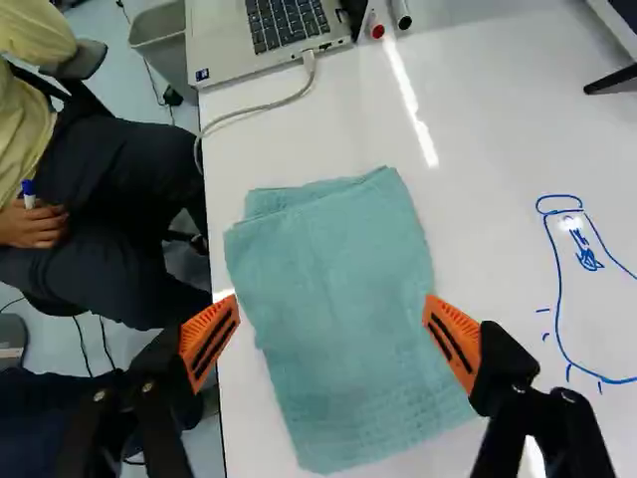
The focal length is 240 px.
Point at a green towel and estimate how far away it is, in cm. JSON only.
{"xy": [342, 309], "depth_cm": 20.9}
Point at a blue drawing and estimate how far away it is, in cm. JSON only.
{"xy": [559, 298], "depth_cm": 20.4}
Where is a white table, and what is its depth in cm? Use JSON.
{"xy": [487, 109], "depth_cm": 26.1}
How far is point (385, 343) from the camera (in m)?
0.197
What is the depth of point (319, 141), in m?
0.275
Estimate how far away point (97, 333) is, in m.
1.075
